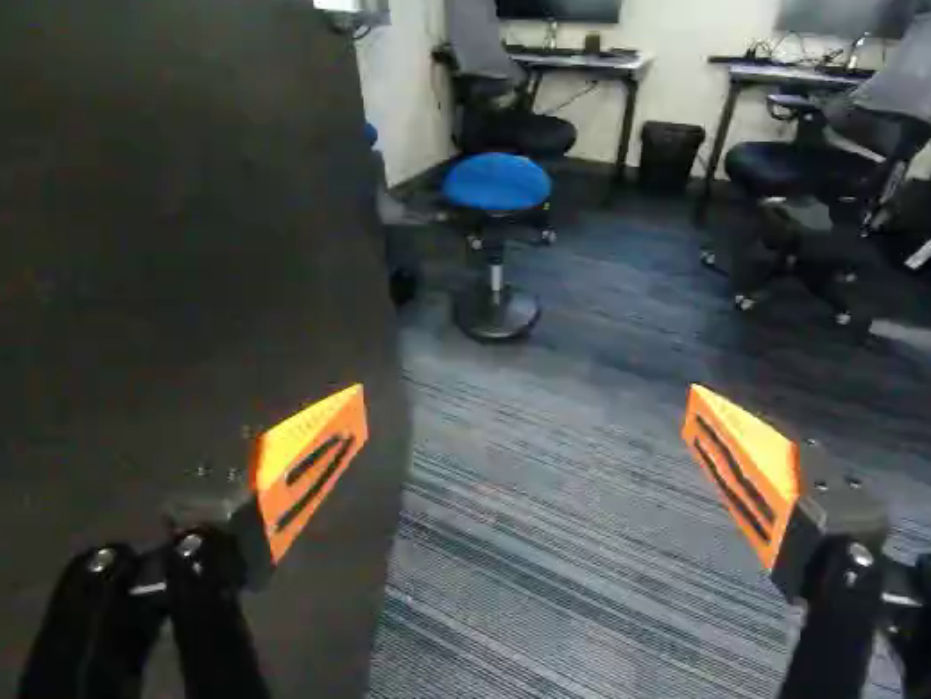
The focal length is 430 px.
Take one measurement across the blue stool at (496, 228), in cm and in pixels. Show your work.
Real size ≈ 60.3 cm
Opposite edges: (496, 153), (496, 339)
Apparent size = 339 − 153 = 186 px
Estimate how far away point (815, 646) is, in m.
0.081
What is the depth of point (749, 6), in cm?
221.0
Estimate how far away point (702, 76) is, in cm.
246.6
